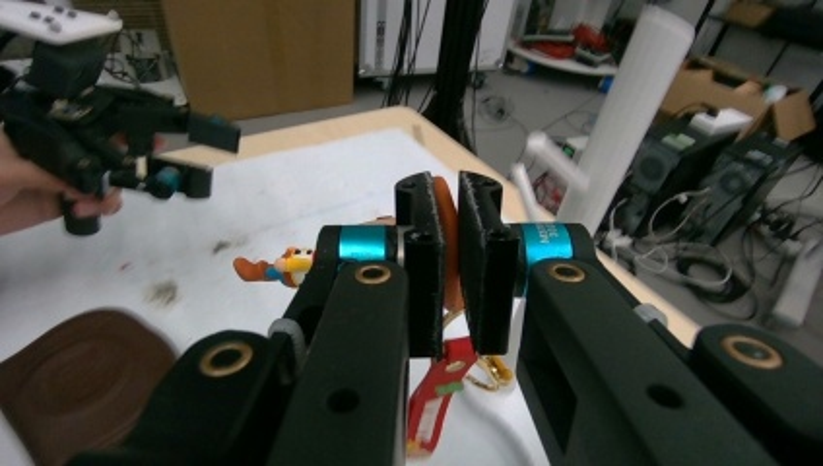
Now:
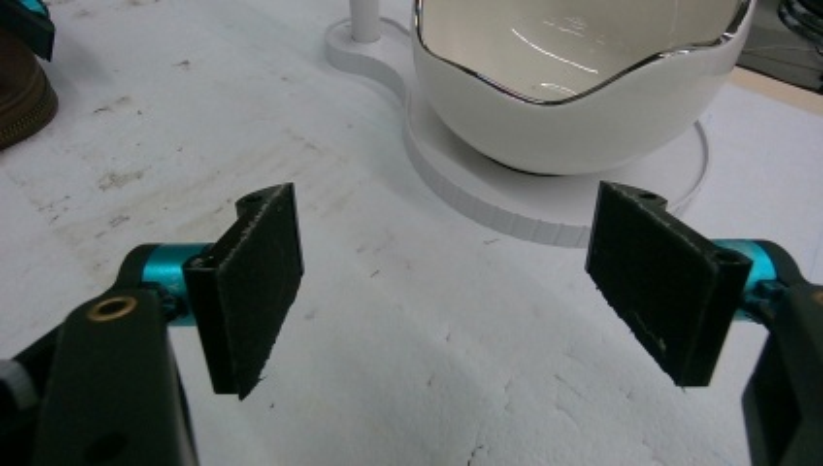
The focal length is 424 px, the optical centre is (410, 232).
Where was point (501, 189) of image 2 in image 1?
out of view
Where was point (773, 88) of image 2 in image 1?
out of view
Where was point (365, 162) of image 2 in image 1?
out of view
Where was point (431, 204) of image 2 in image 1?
out of view
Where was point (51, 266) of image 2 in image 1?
out of view
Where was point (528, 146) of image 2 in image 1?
out of view
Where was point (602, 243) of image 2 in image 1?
on the gripper
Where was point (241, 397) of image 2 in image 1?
on the gripper
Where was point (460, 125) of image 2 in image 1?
out of view
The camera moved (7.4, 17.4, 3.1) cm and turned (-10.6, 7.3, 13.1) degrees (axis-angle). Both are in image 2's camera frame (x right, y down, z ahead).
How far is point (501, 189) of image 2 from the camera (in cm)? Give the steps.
Match in image 1: out of view, so can't triangulate
Estimated depth ≈ 20.2 cm
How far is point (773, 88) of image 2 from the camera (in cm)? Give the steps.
Match in image 1: out of view, so can't triangulate
Estimated depth ≈ 31.7 cm
